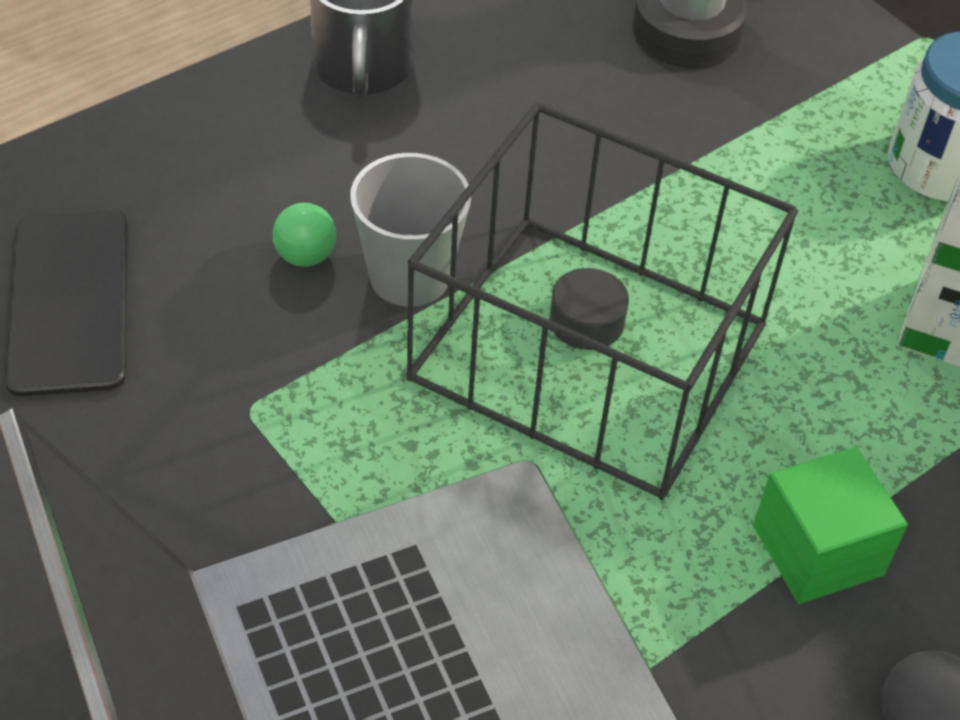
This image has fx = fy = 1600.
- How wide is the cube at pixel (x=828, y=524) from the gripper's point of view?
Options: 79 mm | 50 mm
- 79 mm
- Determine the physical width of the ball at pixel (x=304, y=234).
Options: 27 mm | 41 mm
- 41 mm
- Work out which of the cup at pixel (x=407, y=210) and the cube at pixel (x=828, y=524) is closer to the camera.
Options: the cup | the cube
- the cube
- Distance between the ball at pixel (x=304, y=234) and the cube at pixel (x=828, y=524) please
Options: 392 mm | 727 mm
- 392 mm
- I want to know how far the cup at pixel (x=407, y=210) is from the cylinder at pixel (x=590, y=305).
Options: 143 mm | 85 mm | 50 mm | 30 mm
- 143 mm
